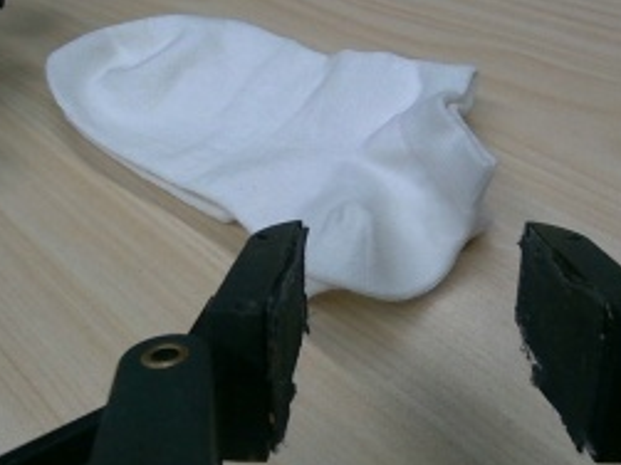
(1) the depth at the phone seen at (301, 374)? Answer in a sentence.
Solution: I don't see the phone anywhere in the frame.
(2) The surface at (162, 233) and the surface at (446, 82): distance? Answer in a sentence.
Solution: The estimated distance from the surface at (446, 82) to the surface at (162, 233) is 0.105m.
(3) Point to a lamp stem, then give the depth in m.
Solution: I can't see the lamp stem here.
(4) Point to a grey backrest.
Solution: No grey backrest in view, so I can't say.
